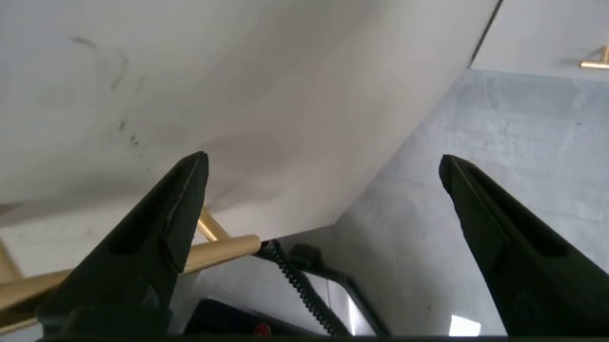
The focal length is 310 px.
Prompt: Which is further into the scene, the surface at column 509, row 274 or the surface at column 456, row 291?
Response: the surface at column 456, row 291

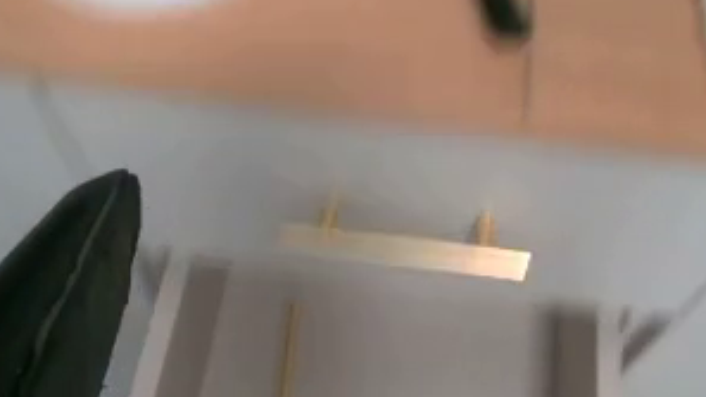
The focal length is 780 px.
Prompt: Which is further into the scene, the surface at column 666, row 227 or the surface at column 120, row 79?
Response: the surface at column 666, row 227

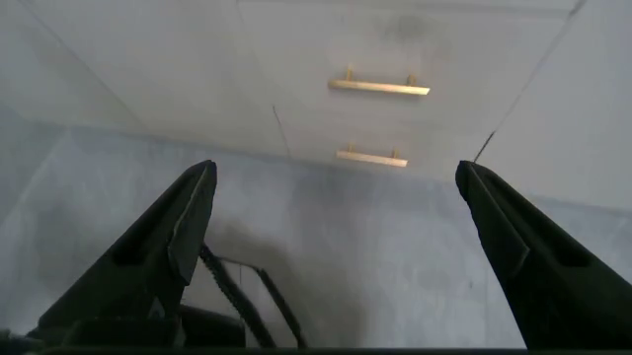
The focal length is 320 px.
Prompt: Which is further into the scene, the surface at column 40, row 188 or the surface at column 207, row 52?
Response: the surface at column 40, row 188

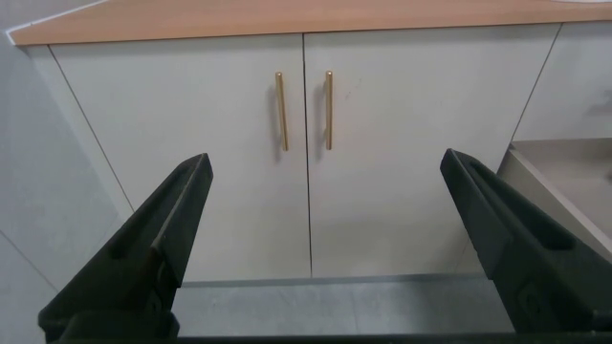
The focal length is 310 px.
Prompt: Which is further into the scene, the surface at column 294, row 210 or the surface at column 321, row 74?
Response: the surface at column 294, row 210

